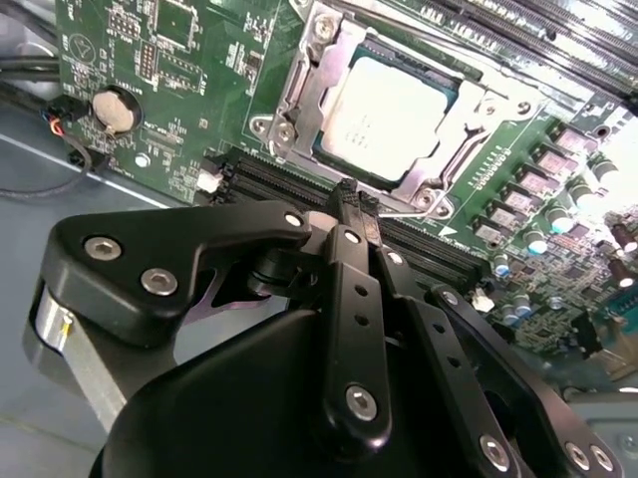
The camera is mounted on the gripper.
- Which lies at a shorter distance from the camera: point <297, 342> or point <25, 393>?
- Point <297, 342>.
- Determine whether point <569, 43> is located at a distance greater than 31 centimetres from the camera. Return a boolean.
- False
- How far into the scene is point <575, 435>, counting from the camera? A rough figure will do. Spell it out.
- Eight centimetres.
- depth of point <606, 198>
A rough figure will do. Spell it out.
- Seventeen centimetres.
